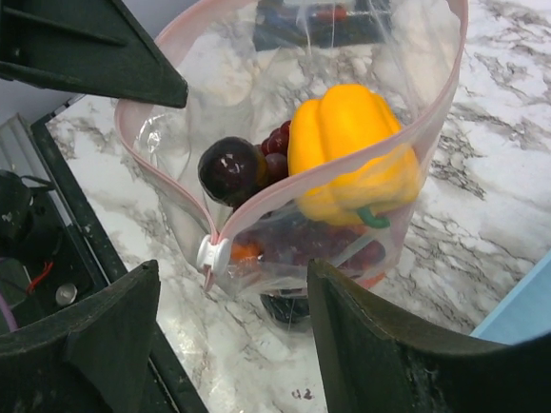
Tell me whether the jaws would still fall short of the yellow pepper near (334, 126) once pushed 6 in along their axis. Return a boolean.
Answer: False
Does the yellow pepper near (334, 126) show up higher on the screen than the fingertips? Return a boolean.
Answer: True.
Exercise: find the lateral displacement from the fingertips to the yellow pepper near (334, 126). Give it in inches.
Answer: Right by 2.2 in.
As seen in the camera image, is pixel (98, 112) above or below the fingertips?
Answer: Above.
